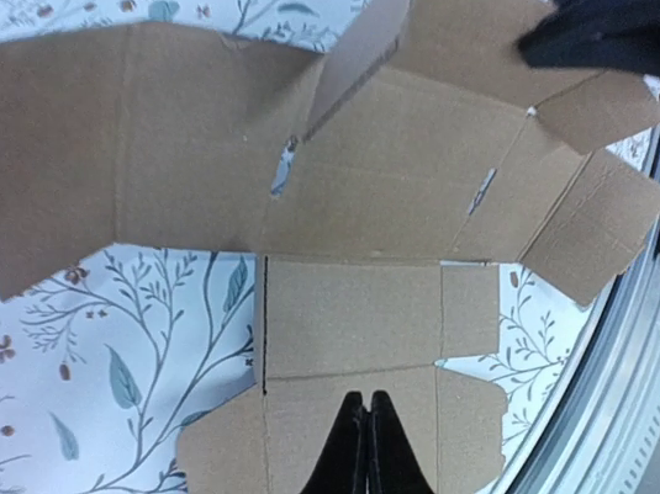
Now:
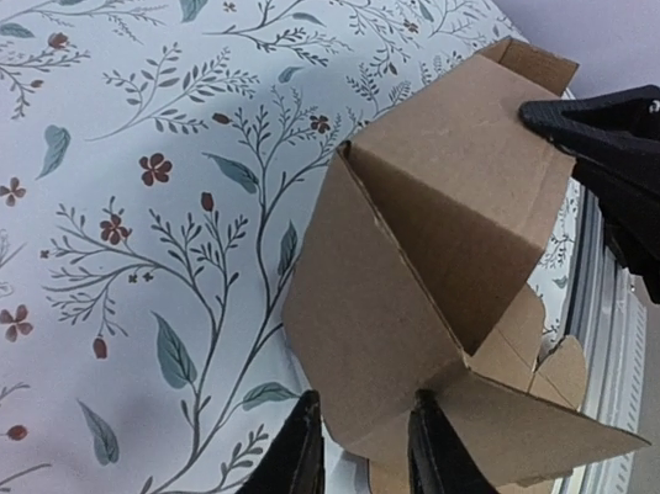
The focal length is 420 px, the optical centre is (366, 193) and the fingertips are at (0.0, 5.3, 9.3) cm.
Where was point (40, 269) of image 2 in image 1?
[17, 306]
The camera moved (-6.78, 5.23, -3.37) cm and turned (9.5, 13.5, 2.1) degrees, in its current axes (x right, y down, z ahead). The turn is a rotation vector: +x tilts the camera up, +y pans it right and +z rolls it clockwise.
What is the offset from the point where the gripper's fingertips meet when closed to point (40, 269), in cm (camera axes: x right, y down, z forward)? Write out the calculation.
Match in image 1: (17, 306)
Lens distortion: too large to triangulate
Estimated depth ≈ 13.0 cm
Right of the camera ≈ -12.9 cm
Down from the camera ≈ 3.0 cm
Offset = (right, down, depth) - fingertips = (-12.9, 3.0, 13.0) - (0.0, 5.3, 9.3) = (-12.9, -2.3, 3.7) cm
Between the fingers? no
